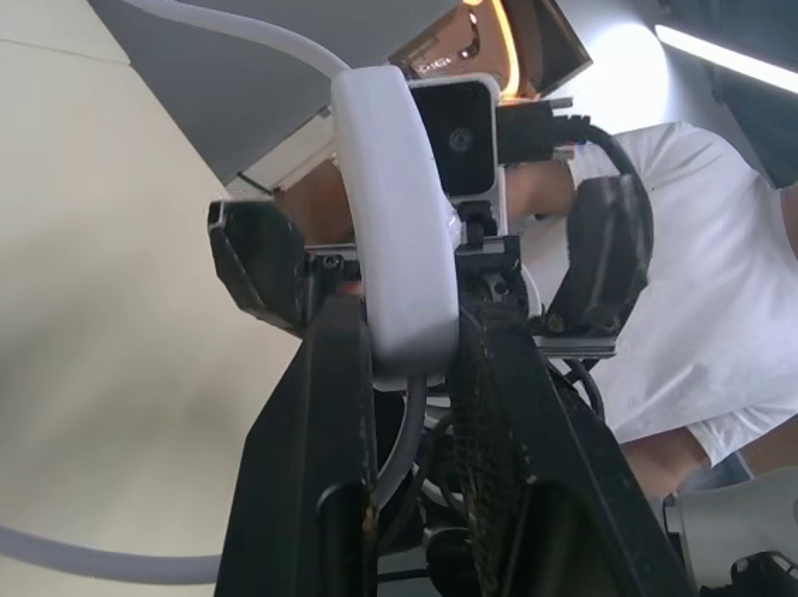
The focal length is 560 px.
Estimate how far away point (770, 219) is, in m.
0.77
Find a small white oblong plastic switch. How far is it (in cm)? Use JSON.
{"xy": [401, 215], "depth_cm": 8.7}
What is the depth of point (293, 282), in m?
0.17
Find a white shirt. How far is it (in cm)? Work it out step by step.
Pixel: (712, 360)
Edges: (696, 436), (728, 144)
Apparent size = √((728 - 696)² + (436 - 144)²) = 294 px
True size ≈ 43.0 cm
Depth = focal length · true size / apparent size = 560 · 43.0 / 294 = 81.9 cm
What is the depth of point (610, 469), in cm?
6.3
